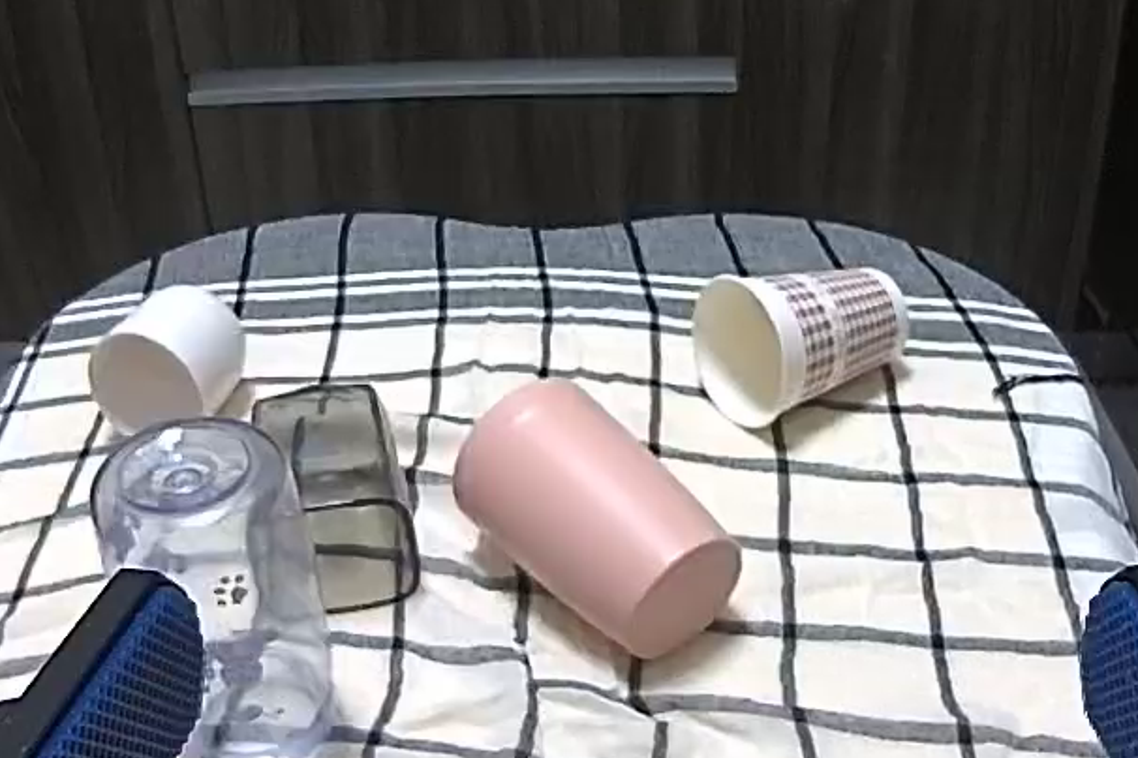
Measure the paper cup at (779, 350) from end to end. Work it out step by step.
Physical size ≈ 10.6 cm
Edge pixels: (696, 356), (906, 343)
Apparent size = √((906 - 696)² + (356 - 343)²) = 210 px
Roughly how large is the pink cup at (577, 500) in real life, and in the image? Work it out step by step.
Physical size ≈ 11.9 cm
Edge pixels: (485, 413), (705, 623)
Apparent size = √((705 - 485)² + (623 - 413)²) = 304 px
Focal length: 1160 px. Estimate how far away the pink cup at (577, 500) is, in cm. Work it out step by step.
Distance from the camera = focal length × physical size / apparent size = 1160 × 11.9 / 304 = 45.4 cm
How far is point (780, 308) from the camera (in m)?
0.53
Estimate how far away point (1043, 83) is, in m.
1.17
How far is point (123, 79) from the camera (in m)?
1.17
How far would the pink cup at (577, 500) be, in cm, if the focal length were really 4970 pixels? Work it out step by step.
Distance from the camera = focal length × physical size / apparent size = 4970 × 11.9 / 304 = 194.5 cm
